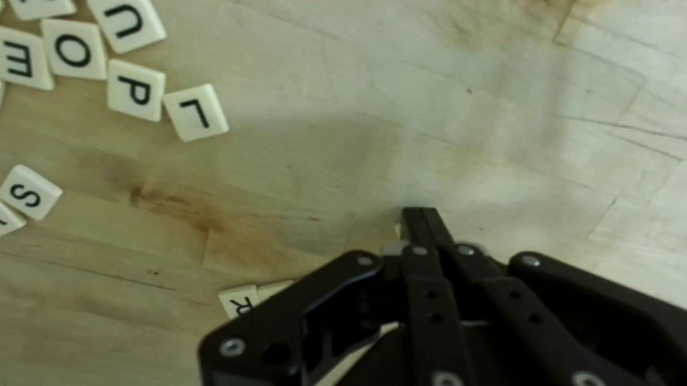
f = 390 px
Question: Give me the depth of point (93, 72). In centimeters, please. Digits only.
Answer: 14.0

Question: By what amount is point (68, 97) deeper than point (592, 286)? In centimeters, please. Digits only.
Answer: 4.1

Question: Check which of point (28, 150) and point (389, 274) is farther from the camera.
Answer: point (28, 150)

Question: Does point (112, 219) or point (249, 50) sit farther from the camera?
Answer: point (112, 219)

